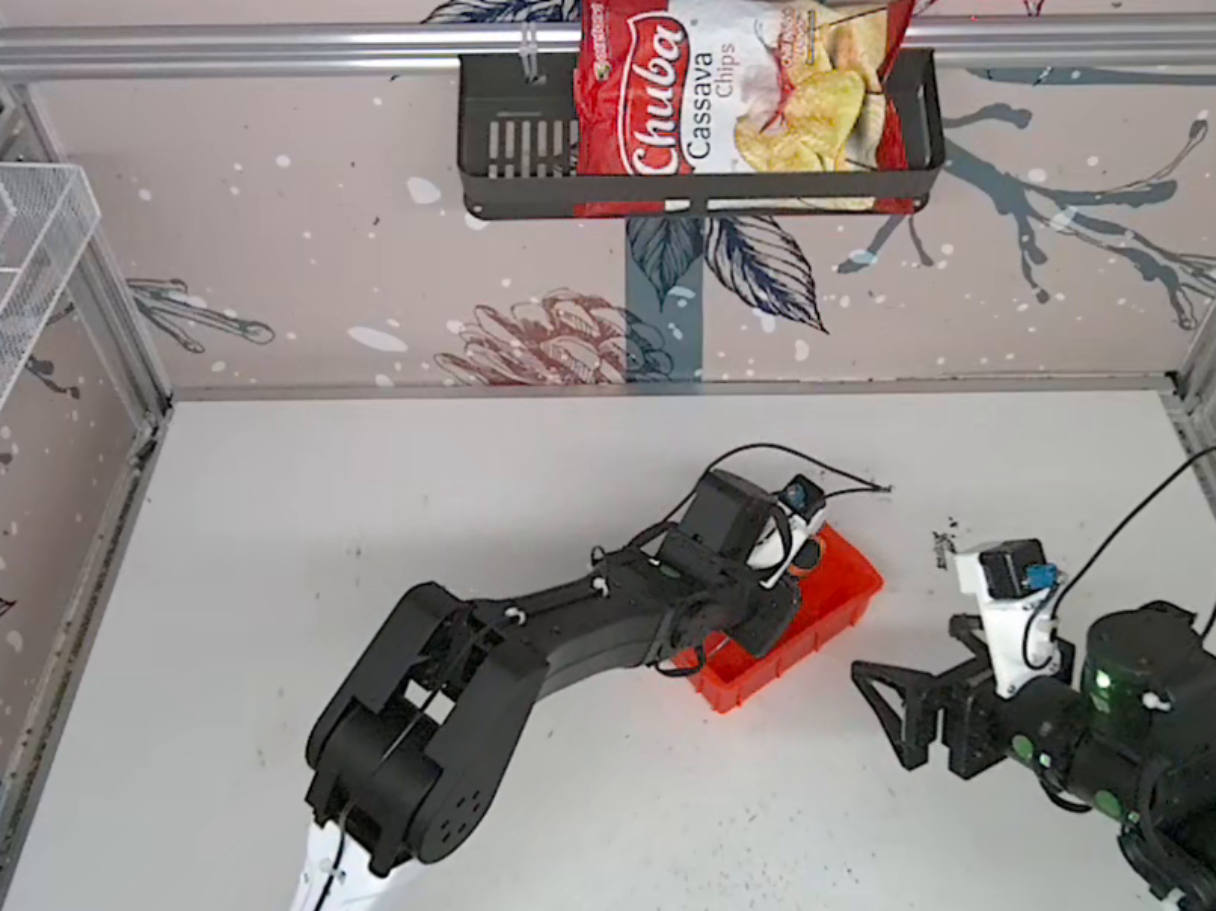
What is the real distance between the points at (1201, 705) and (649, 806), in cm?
47.6
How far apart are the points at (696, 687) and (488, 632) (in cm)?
41.1
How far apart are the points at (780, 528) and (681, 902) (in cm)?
31.0
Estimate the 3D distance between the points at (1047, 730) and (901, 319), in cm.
66.0
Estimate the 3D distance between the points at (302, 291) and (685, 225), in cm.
41.3
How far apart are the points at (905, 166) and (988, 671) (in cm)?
44.5
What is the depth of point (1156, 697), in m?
0.57
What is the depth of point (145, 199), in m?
1.09
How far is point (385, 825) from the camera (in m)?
0.58
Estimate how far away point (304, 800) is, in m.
0.60
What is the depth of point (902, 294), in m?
1.19
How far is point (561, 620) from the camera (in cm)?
65.9
